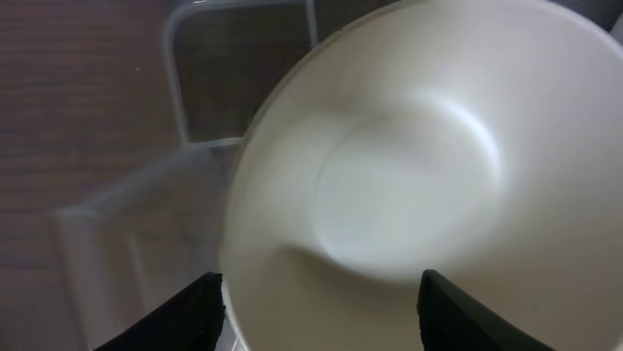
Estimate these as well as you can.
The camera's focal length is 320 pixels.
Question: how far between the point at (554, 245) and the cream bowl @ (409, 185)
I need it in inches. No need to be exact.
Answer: That's roughly 3 in.

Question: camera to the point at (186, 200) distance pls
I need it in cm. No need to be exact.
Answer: I'd say 17 cm.

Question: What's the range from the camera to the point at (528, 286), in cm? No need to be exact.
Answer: 15 cm or so.

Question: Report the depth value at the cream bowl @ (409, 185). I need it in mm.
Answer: 171 mm.

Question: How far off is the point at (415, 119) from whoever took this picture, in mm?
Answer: The point at (415, 119) sits about 163 mm away.

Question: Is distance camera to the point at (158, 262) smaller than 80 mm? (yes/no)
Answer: no

